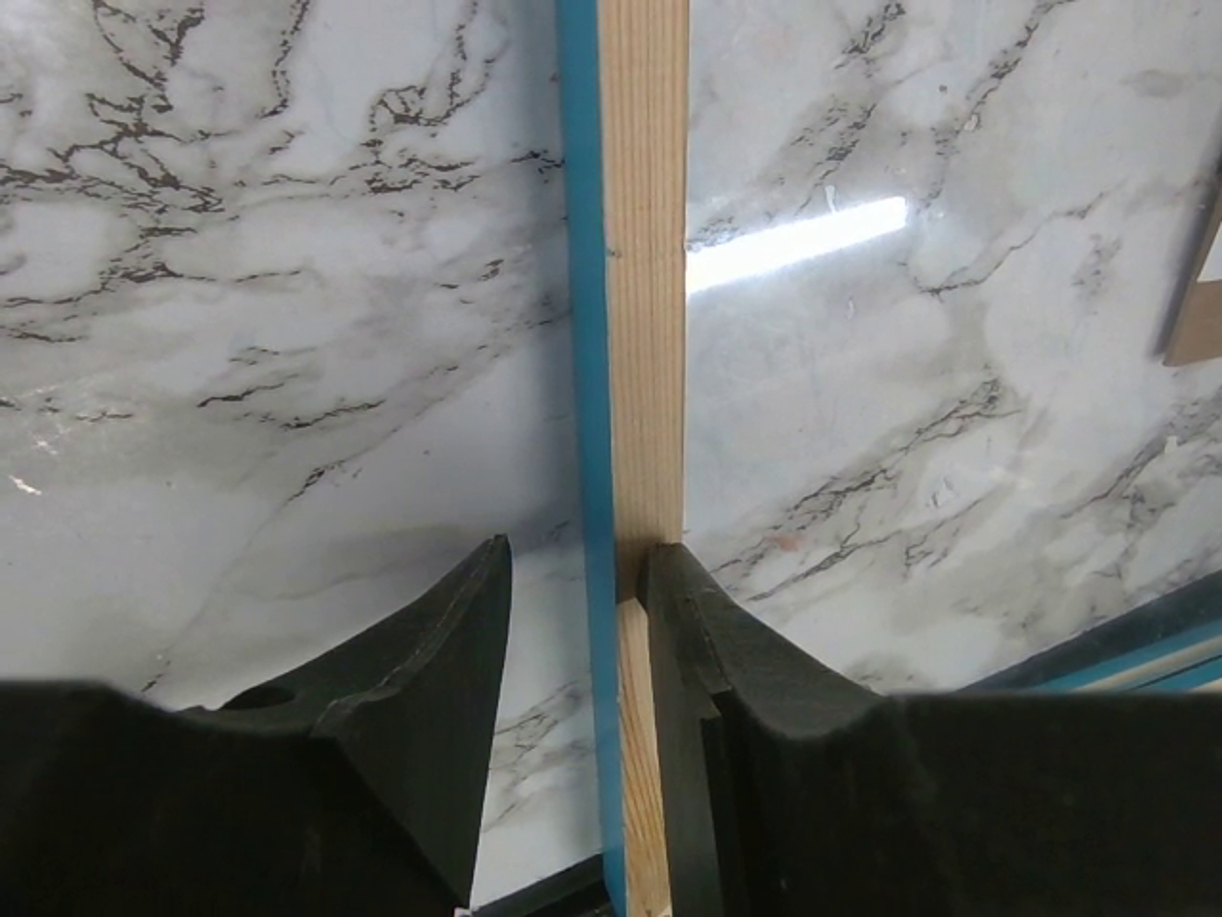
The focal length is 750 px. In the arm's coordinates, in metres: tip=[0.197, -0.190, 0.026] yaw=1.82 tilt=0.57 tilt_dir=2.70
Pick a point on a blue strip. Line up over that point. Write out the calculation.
Blue strip: pixel (587, 228)
Going straight down, the gripper lands at: (558, 524)
Gap right in the picture ≈ 0.005 m
Gap up in the picture ≈ 0.063 m
Picture right, in the arm's axes = (cos(yaw), sin(yaw)) = (cos(1.82), sin(1.82)) = (-0.247, 0.969)
Picture up, in the arm's axes = (-sin(yaw), cos(yaw)) = (-0.969, -0.247)
Move = gap right × picture right + gap up × picture up = 0.005 × (-0.247, 0.969) + 0.063 × (-0.969, -0.247) = (-0.062, -0.011) m
New position = tip + move = (0.197, -0.190) + (-0.062, -0.011) = (0.135, -0.201) m
Distance to move = √((-0.062)² + (-0.011)²) = 0.063 m
Lined up to begin with (within 0.02 m)? 0.063 ≥ 0.02, so no
